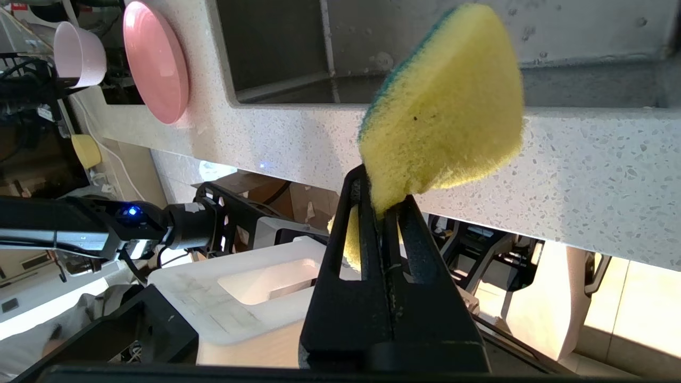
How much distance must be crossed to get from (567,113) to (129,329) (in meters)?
0.403

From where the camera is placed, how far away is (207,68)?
53.3 cm

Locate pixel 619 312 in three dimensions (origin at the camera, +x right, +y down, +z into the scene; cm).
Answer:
(87.3, 38.1, 107.3)

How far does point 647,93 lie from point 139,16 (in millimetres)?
686

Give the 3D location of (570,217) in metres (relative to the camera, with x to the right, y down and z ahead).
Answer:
(0.171, 0.019, 0.257)

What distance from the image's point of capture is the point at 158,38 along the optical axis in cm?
55.6

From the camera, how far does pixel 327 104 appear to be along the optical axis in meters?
0.398

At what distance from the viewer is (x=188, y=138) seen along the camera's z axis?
0.661 metres

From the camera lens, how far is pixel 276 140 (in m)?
0.470

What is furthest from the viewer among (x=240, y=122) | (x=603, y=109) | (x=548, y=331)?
(x=548, y=331)

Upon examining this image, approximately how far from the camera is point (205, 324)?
28.8 cm

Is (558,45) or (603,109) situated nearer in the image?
(603,109)

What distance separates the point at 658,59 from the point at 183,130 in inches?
27.78

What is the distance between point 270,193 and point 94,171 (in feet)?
2.694

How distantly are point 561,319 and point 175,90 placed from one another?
111.8 cm

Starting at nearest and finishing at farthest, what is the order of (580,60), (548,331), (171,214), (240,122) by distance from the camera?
1. (580,60)
2. (240,122)
3. (171,214)
4. (548,331)

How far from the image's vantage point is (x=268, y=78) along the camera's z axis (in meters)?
0.570

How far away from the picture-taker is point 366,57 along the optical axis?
23.12 inches

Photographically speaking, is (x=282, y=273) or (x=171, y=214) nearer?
(x=282, y=273)

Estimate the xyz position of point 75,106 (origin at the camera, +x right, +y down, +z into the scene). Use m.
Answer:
(-0.927, -0.296, 1.187)

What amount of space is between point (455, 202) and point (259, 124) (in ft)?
0.971

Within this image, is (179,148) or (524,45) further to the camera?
(179,148)

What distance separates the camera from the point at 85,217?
49.5 centimetres
